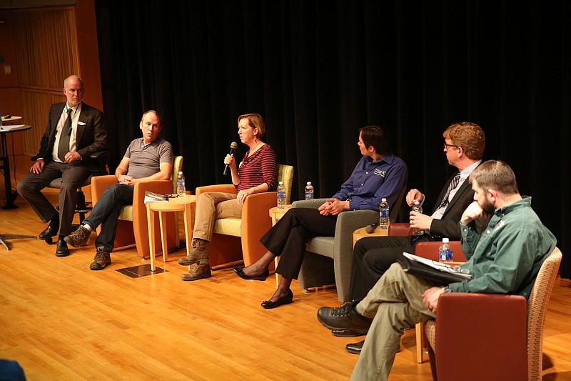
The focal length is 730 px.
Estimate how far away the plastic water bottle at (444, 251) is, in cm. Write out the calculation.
Endpoints: (445, 237), (445, 261)
Actual size ≈ 11.6 cm
Size in pixels = 261 - 237 = 24 px
Depth = focal length × actual size / size in pixels = 730 × 11.6 / 24 = 352.8 cm
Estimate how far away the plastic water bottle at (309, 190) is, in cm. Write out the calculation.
Endpoints: (308, 181), (309, 199)
Actual size ≈ 13.0 cm
Size in pixels = √((309 - 308)² + (199 - 181)²) = 18 px
Depth = focal length × actual size / size in pixels = 730 × 13.0 / 18 = 527.2 cm
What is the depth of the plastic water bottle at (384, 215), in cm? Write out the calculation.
Endpoints: (384, 197), (384, 229)
Actual size ≈ 19.6 cm
Size in pixels = 229 - 197 = 32 px
Depth = focal length × actual size / size in pixels = 730 × 19.6 / 32 = 447.1 cm
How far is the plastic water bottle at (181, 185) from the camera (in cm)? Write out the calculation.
Endpoints: (181, 171), (181, 196)
Actual size ≈ 20.5 cm
Size in pixels = 196 - 171 = 25 px
Depth = focal length × actual size / size in pixels = 730 × 20.5 / 25 = 598.6 cm
